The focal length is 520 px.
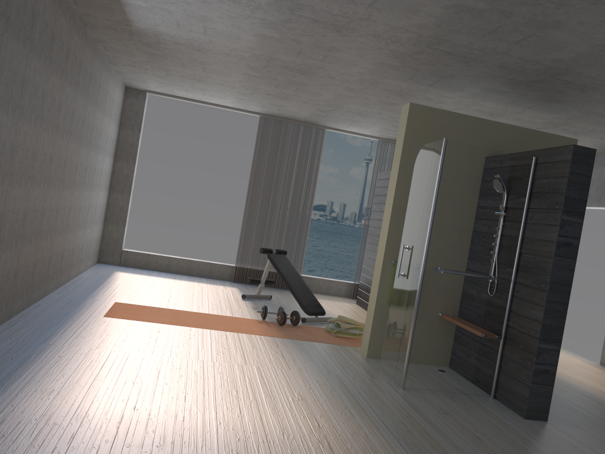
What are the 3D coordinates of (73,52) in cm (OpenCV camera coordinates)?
(-218, -166, 499)

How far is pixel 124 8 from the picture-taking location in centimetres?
450

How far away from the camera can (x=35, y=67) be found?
13.2ft

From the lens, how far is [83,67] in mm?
5433

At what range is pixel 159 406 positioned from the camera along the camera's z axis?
3136 mm

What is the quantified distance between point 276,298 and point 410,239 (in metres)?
3.46

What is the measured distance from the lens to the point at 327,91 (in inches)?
246

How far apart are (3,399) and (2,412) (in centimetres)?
18

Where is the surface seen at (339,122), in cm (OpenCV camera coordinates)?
(57, -161, 807)

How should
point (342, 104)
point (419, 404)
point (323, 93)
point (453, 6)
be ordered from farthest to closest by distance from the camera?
1. point (342, 104)
2. point (323, 93)
3. point (419, 404)
4. point (453, 6)

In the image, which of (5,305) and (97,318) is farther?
(97,318)

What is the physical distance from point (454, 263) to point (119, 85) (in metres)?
5.58

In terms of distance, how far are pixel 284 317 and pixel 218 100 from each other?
3.77 meters

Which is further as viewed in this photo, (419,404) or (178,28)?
(178,28)

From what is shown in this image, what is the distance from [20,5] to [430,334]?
388 centimetres

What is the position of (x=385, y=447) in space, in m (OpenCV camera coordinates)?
(0.49, 1.30, 3.10)

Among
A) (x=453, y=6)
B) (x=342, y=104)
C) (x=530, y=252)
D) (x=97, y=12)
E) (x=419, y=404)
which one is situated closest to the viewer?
(x=453, y=6)

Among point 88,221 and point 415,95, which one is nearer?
point 415,95

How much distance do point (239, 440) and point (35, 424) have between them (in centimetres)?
105

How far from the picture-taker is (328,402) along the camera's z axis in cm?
369

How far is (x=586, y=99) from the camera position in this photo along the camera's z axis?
15.9ft

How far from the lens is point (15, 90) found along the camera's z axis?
12.2ft

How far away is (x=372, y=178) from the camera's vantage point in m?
8.85
